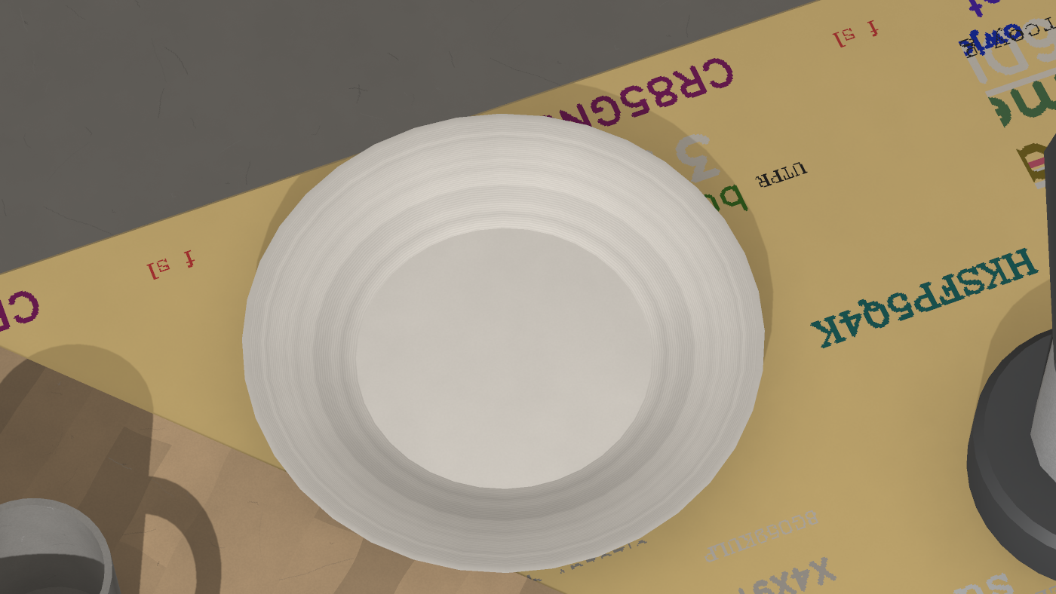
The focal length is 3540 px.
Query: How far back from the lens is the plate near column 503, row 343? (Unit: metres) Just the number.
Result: 1.50
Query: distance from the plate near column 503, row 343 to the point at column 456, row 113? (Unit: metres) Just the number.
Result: 1.07
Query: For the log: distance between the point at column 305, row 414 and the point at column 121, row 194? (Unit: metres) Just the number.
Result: 1.08
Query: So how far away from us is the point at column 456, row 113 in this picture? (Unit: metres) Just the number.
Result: 2.57
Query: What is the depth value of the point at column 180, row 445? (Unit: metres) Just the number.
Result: 1.49
